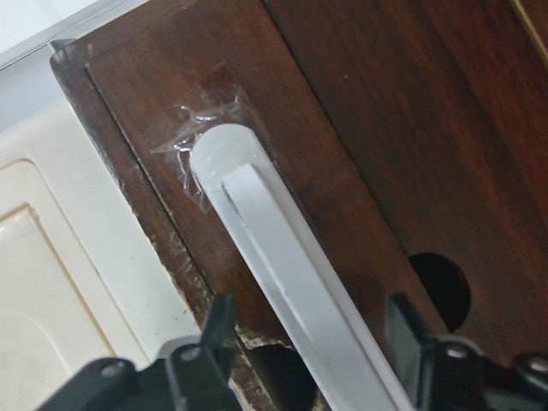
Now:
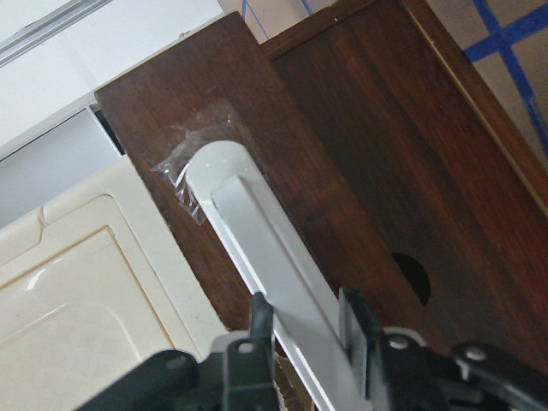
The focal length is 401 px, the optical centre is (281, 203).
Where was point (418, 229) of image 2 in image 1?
[460, 221]
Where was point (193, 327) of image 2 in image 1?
[152, 346]
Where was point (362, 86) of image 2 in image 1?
[395, 18]
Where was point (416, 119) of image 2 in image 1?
[466, 68]
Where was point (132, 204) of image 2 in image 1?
[63, 174]
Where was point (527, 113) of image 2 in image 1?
out of view
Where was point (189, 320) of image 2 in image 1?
[146, 337]
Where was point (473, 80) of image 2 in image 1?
[547, 18]
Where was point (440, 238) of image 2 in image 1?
[488, 234]
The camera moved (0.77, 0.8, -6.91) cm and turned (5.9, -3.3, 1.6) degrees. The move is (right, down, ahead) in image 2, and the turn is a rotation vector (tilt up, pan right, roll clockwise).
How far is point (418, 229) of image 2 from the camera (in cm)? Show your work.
In image 1: (460, 221)
Lens distortion: small
With the camera's turn undone = (460, 221) rotated by (-5.9, 3.3, -1.6) degrees = (491, 258)
Shift in x = 491 - 418 = 73 px
Pixels from centre = 491 - 281 = 210 px
Depth = (focal length * move right - pixels from centre * move ahead) / shift = (401 * 0.77 - 210 * (-6.91)) / 73 = (308.77 - (-1451.1)) / 73 = 1759.87 / 73 = 24.1 cm
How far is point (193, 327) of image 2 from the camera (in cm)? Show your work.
In image 1: (152, 346)
Lens distortion: small
With the camera's turn undone = (152, 346) rotated by (-5.9, 3.3, -1.6) degrees = (177, 395)
Shift in y = 395 - 327 = 68 px
Pixels from centre = 395 - 203 = 192 px
Depth = (focal length * move down - pixels from centre * move ahead) / shift = (401 * 0.8 - 192 * (-6.91)) / 68 = (320.8 - (-1326.72)) / 68 = 1647.52 / 68 = 24.2 cm
